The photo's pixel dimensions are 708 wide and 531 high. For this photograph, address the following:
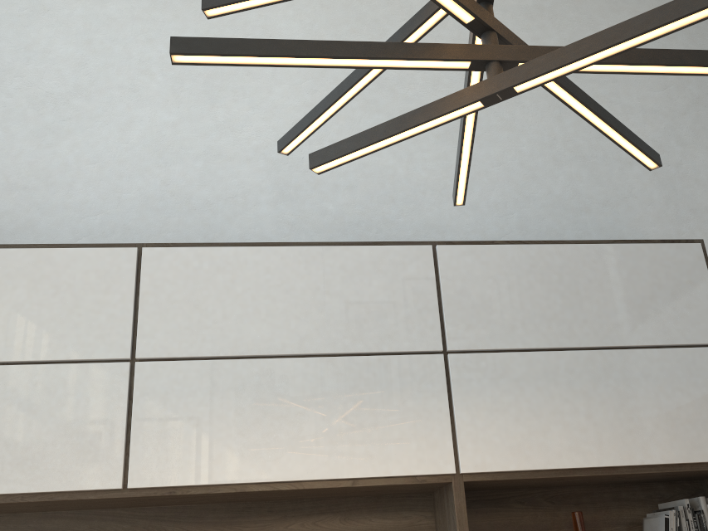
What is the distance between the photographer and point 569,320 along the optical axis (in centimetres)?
251

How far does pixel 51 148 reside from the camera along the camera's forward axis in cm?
295

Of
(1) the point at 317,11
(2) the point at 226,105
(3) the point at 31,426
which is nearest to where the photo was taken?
(3) the point at 31,426

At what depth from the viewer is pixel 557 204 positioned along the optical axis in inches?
122

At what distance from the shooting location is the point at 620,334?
98.7 inches

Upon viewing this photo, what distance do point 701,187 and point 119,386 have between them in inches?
99.2

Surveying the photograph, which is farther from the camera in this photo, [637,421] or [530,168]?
[530,168]

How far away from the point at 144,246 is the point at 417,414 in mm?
1065

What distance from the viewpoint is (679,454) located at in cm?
236

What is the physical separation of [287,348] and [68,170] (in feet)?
4.10

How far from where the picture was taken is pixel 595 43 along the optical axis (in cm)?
89

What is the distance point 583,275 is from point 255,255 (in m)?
1.14

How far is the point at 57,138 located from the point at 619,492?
254 cm

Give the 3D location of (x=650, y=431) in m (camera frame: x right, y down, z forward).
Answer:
(0.96, 0.54, 2.38)

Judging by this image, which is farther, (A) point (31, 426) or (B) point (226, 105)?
(B) point (226, 105)

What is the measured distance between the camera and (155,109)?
3073mm

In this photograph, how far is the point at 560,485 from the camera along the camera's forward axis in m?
2.57

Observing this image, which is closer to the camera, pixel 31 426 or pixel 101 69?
pixel 31 426

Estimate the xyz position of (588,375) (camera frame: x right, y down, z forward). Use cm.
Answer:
(78, 36, 244)

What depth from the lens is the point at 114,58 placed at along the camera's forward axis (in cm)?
315

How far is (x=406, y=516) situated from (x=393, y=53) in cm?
194

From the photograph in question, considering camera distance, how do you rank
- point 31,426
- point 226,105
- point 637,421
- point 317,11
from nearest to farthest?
point 31,426 → point 637,421 → point 226,105 → point 317,11

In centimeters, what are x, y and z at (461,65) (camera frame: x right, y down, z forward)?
(14, -26, 97)
